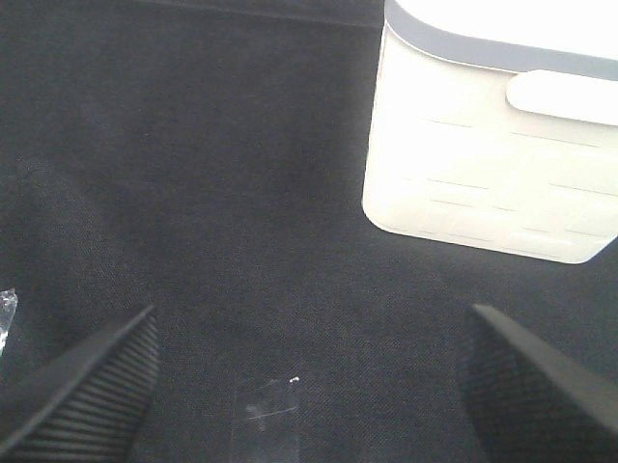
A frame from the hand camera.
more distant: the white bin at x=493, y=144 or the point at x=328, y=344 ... The point at x=328, y=344
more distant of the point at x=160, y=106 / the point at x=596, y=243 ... The point at x=160, y=106
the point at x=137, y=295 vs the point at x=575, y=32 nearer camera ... The point at x=575, y=32
